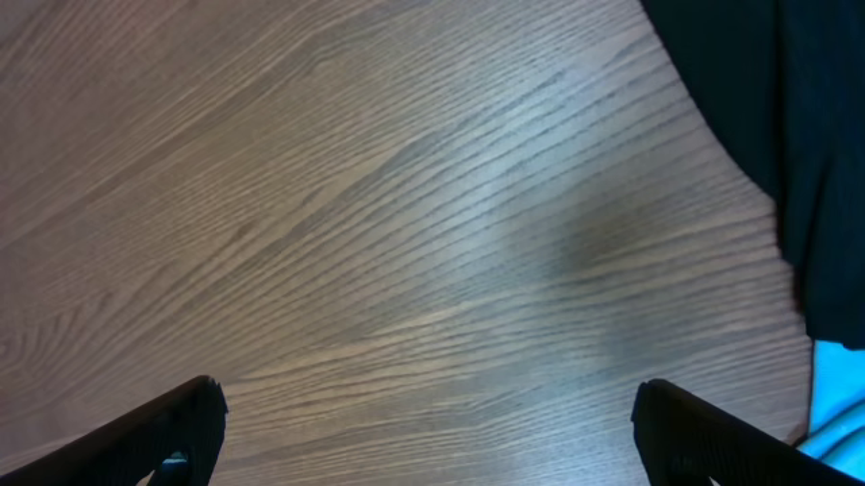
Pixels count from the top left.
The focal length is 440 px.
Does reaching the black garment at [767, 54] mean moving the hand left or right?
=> Pretty sure it's right.
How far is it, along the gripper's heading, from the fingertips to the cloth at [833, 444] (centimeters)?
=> I'd say 11.3 cm.
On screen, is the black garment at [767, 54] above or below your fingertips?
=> The black garment at [767, 54] appears above the fingertips in the shot.
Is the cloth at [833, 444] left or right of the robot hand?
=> Right, judging by the image.
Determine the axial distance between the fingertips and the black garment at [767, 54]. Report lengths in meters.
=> The black garment at [767, 54] is 0.184 m ahead.
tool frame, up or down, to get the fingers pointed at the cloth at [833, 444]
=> Go down.
